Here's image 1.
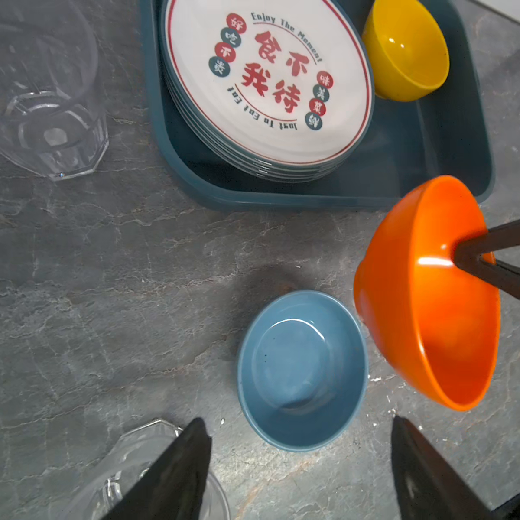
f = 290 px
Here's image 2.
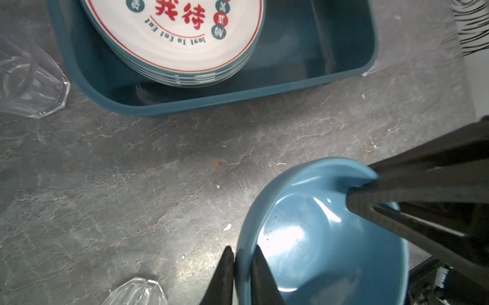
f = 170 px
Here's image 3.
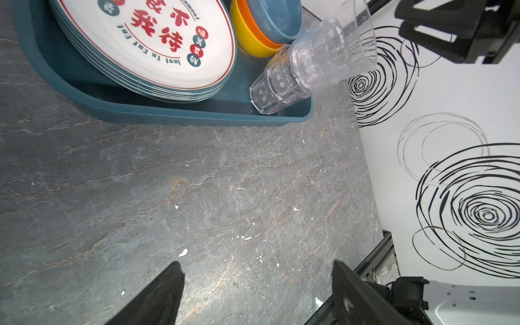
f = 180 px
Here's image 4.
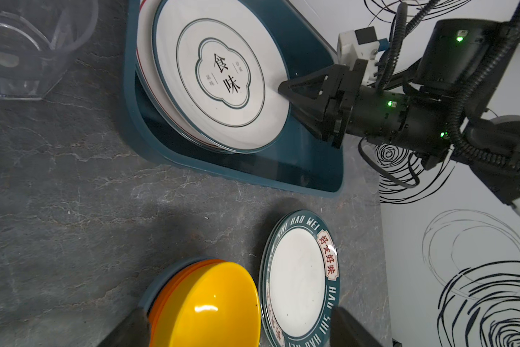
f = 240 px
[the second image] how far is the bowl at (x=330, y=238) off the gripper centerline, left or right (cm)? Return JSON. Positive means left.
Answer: {"left_cm": -6.9}
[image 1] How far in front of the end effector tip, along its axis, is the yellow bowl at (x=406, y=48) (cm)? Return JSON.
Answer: {"result_cm": 36.8}
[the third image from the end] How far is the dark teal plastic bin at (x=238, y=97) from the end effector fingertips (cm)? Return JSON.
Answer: {"result_cm": 13.2}
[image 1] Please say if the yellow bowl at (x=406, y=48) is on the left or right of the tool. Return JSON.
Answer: {"result": "right"}
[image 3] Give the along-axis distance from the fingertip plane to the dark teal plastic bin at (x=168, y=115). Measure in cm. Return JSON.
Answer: {"result_cm": 11.7}
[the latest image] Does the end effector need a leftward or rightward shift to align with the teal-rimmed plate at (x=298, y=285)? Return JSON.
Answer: {"result": "right"}
